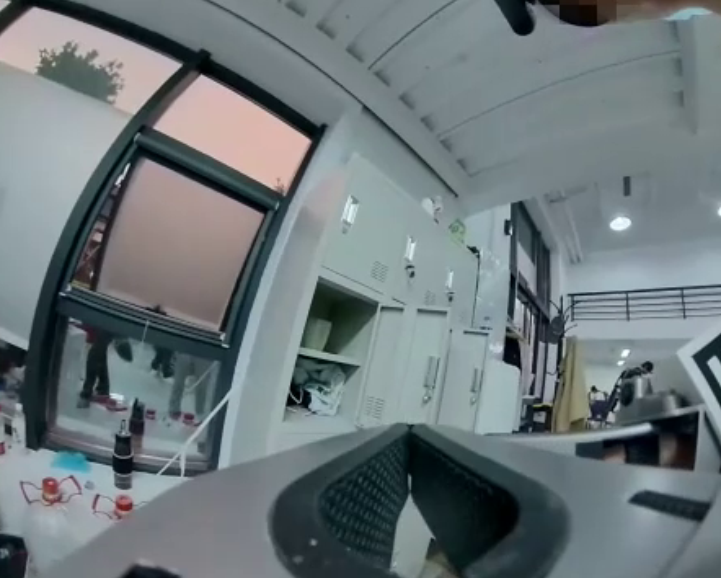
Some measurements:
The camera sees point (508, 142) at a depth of 154.6 centimetres.
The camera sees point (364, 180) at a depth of 85.1 centimetres.
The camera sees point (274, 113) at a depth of 145.0 centimetres.
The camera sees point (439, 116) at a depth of 156.5 centimetres.
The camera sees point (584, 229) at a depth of 431.2 centimetres.
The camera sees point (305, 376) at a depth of 88.4 centimetres.
